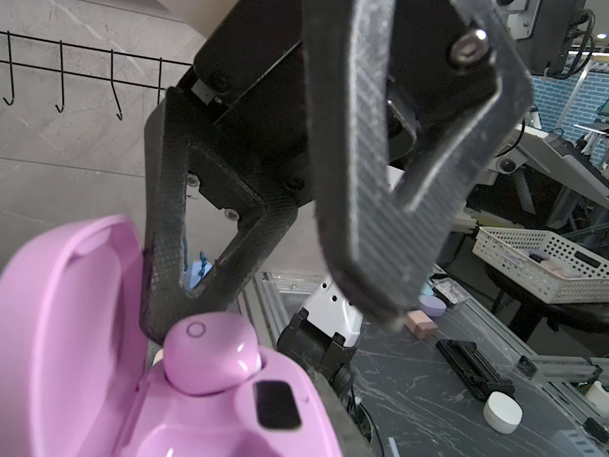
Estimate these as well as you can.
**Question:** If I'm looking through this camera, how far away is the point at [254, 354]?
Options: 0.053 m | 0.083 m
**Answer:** 0.083 m

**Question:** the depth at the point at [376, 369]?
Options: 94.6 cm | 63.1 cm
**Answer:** 63.1 cm

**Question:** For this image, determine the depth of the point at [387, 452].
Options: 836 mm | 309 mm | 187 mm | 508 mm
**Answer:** 508 mm

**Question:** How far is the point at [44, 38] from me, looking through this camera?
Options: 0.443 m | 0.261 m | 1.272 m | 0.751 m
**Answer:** 0.443 m

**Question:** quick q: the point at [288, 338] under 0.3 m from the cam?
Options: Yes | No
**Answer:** No

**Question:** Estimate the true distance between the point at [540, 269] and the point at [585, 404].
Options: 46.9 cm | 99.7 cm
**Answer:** 46.9 cm

